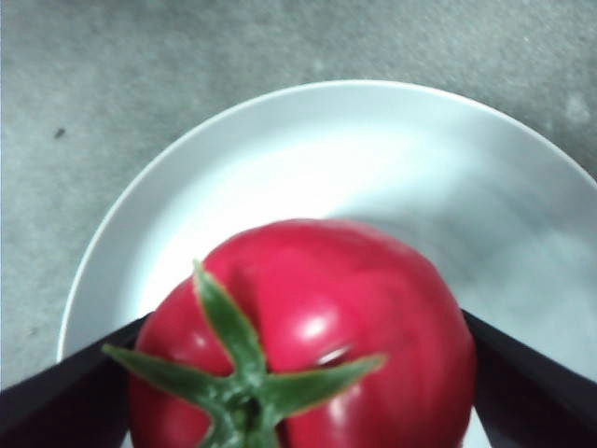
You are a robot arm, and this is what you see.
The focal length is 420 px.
The estimated depth of the red skin located at (317, 327) from the camera is 7.3 centimeters.
In the photo, the green calyx located at (244, 378) is found to the left of the gripper.
The scene depth at the green calyx located at (244, 378) is 7.2 centimeters.
With respect to the gripper tips, the lateral displacement of the red skin located at (317, 327) is 0.1 centimeters to the right.
